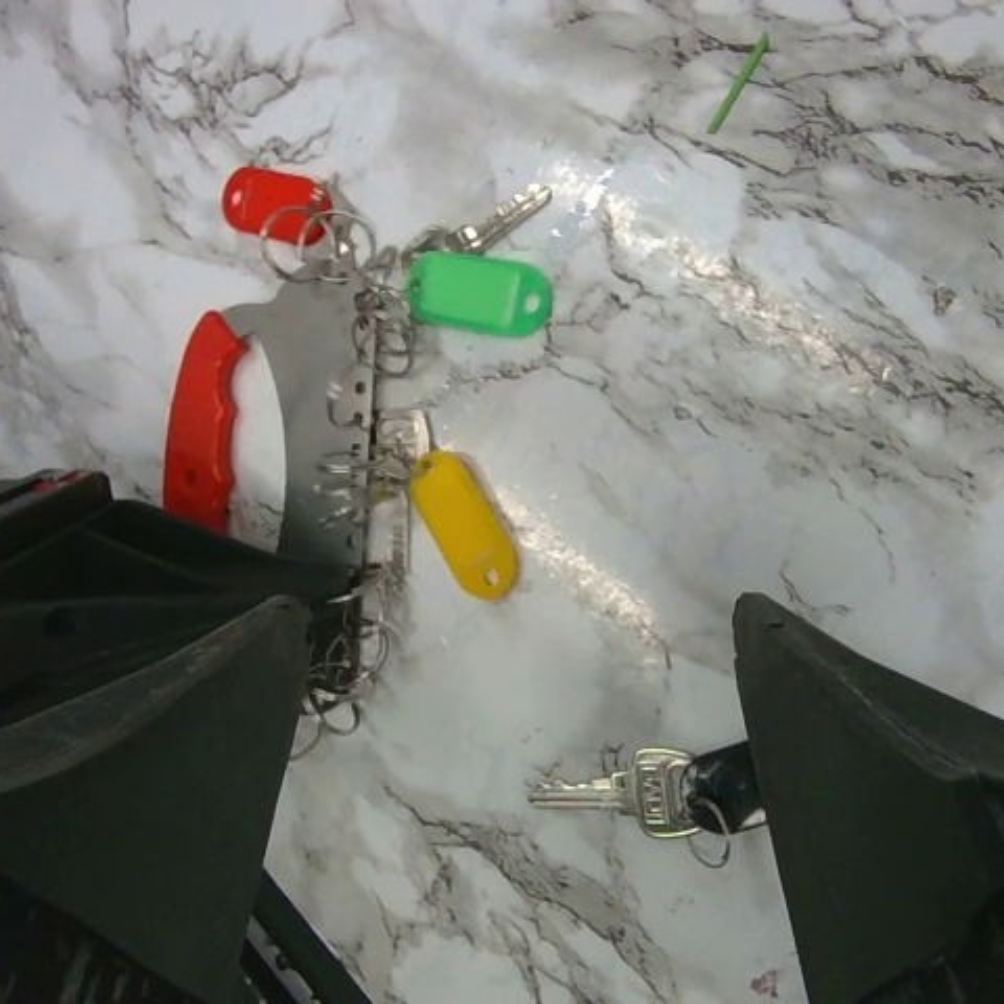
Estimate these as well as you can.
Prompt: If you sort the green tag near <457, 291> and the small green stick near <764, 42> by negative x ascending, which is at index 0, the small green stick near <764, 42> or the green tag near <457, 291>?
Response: the small green stick

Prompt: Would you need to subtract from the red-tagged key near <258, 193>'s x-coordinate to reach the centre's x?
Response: no

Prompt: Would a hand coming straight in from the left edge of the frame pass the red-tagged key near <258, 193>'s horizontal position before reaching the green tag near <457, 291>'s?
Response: yes

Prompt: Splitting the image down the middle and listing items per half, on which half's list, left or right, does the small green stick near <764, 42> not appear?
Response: left

